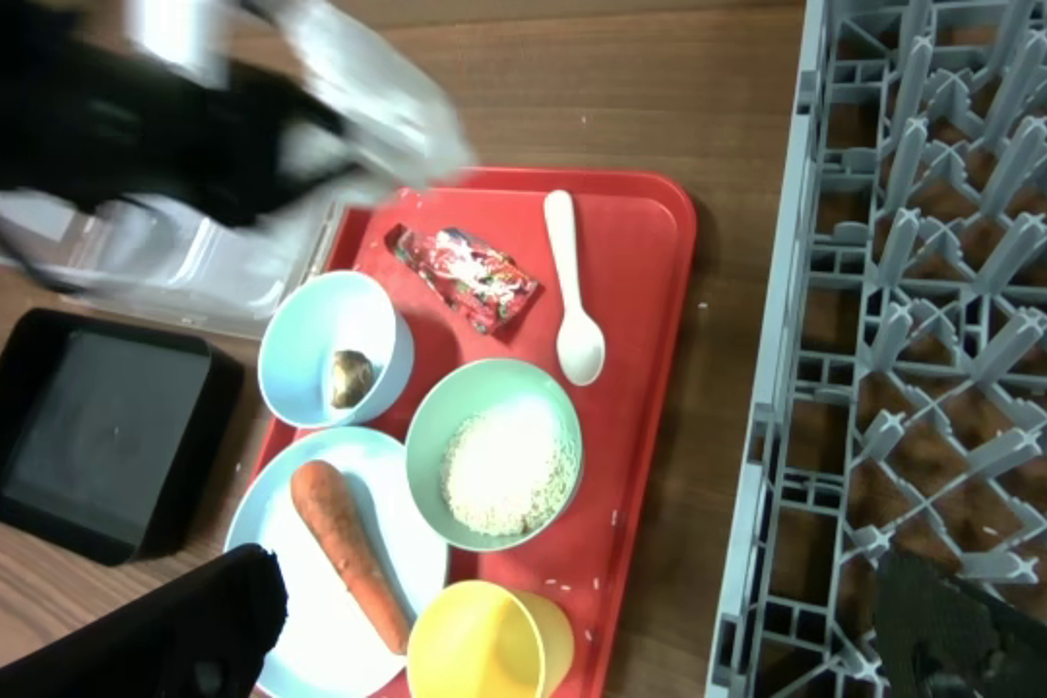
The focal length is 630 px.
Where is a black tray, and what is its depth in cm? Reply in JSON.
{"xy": [90, 439], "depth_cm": 56.2}
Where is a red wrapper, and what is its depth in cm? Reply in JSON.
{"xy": [487, 289], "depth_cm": 47.4}
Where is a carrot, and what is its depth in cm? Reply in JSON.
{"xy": [322, 501], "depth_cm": 42.5}
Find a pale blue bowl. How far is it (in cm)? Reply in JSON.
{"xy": [336, 317], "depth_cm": 48.0}
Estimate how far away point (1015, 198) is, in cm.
37.2
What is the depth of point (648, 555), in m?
0.382
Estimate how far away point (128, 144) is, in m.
0.235
